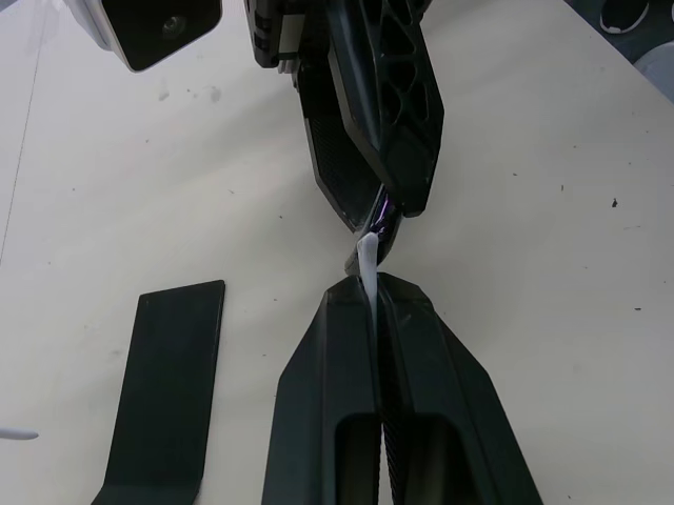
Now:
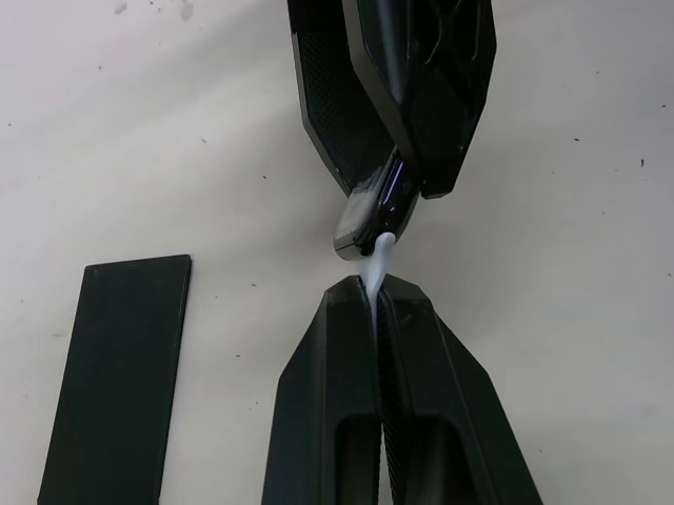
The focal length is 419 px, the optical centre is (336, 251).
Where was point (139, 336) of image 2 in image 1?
[185, 347]
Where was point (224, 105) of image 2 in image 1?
[249, 166]
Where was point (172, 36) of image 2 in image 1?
[205, 115]
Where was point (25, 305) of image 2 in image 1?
[88, 332]
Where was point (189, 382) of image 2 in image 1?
[226, 380]
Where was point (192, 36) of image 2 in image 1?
[222, 114]
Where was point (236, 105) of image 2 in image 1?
[258, 166]
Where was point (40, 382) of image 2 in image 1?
[102, 392]
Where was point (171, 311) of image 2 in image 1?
[210, 326]
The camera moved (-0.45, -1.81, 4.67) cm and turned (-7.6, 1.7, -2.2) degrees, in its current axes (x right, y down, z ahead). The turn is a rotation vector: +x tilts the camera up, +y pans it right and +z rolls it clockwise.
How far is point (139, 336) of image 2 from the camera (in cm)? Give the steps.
Same point in image 1: (185, 347)
Lens distortion: small
Corrected for the turn = (185, 347) rotated by (7.6, -1.7, 2.2) degrees = (172, 285)
Parallax in y = 285 − 336 = -51 px
Pixels from centre = 285 − 251 = 34 px
Depth = (focal length × move down − pixels from centre × move ahead) / parallax = (419 × (-1.81) − 34 × 4.67) / (-51) = (-758.39 − 158.78) / (-51) = -917.17 / (-51) = 18.0 cm
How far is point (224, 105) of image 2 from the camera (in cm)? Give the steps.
Same point in image 1: (249, 166)
Lens distortion: small
Corrected for the turn = (249, 166) rotated by (7.6, -1.7, 2.2) degrees = (237, 102)
Parallax in x = 237 − 224 = 13 px
Pixels from centre = 237 − 336 = -99 px
Depth = (focal length × move right − pixels from centre × move ahead) / parallax = (419 × (-0.45) − (-99) × 4.67) / 13 = (-188.55 − (-462.33)) / 13 = 273.78 / 13 = 21.1 cm
